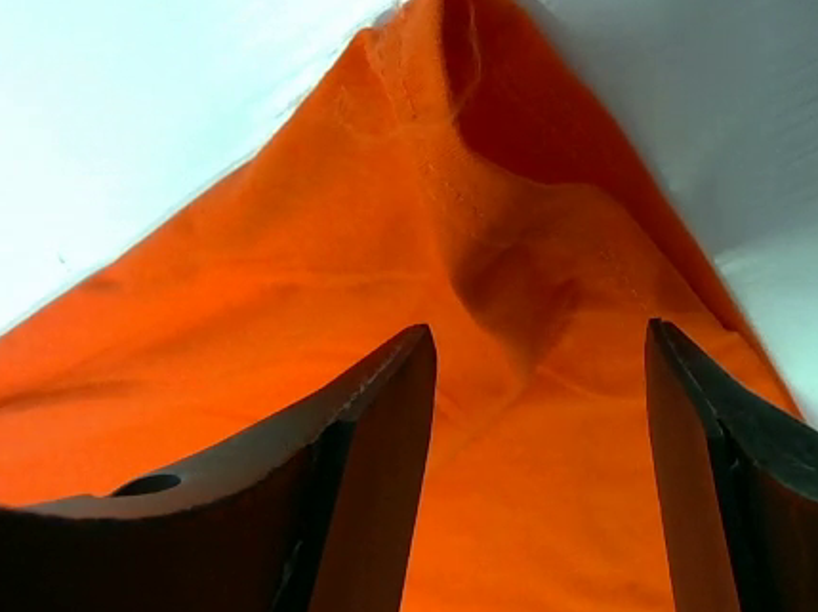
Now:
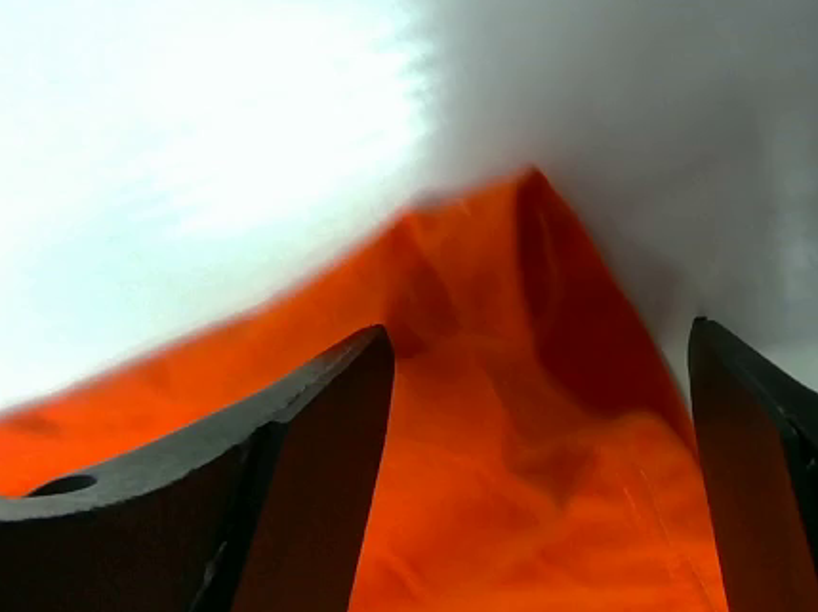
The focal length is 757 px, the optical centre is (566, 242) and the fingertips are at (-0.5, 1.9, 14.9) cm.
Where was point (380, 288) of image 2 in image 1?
[352, 114]
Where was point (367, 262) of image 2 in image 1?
[335, 87]
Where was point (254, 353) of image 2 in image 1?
[256, 192]
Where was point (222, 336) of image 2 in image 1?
[228, 181]
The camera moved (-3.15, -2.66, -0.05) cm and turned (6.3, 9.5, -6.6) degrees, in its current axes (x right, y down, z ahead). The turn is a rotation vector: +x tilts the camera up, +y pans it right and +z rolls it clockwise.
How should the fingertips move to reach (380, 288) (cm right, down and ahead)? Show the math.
In image 1: (352, 114)
Lens distortion: small
With the camera's turn undone = (352, 114) rotated by (-6.3, -9.5, 6.6) degrees = (226, 161)
Parallax in x = 226 − 380 = -154 px
Pixels from centre = 226 − 566 = -340 px
Depth = (focal length × move right − pixels from centre × move ahead) ÷ parallax = (757 × (-3.15) − (-340) × (-0.05)) ÷ (-154) = (-2384.55 − 17) ÷ (-154) = -2401.55 ÷ (-154) = 15.6 cm
Right of the camera = (x − centre x) × depth ÷ focal length = (380 − 566) × 15.6 ÷ 757 = -3.8 cm
Down from the camera = (y − centre y) × depth ÷ focal length = (288 − 242) × 15.6 ÷ 757 = 0.9 cm
Offset = (right, down, depth) − fingertips = (-3.8, 0.9, 15.6) − (-0.5, 1.9, 14.9) = (-3.3, -1.0, 0.7) cm
Would the fingertips close on that exact spot? maybe
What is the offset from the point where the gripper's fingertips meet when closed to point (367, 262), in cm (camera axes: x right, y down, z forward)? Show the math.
In image 1: (335, 87)
Lens distortion: small
With the camera's turn undone = (335, 87) rotated by (-6.3, -9.5, 6.6) degrees = (211, 131)
Parallax in x = 211 − 367 = -156 px
Pixels from centre = 211 − 566 = -355 px
Depth = (focal length × move right − pixels from centre × move ahead) ÷ parallax = (757 × (-3.15) − (-355) × (-0.05)) ÷ (-156) = (-2384.55 − 17.75) ÷ (-156) = -2402.3 ÷ (-156) = 15.4 cm
Right of the camera = (x − centre x) × depth ÷ focal length = (367 − 566) × 15.4 ÷ 757 = -4.0 cm
Down from the camera = (y − centre y) × depth ÷ focal length = (262 − 242) × 15.4 ÷ 757 = 0.4 cm
Offset = (right, down, depth) − fingertips = (-4.0, 0.4, 15.4) − (-0.5, 1.9, 14.9) = (-3.5, -1.5, 0.5) cm
Would the fingertips close on that exact spot? maybe
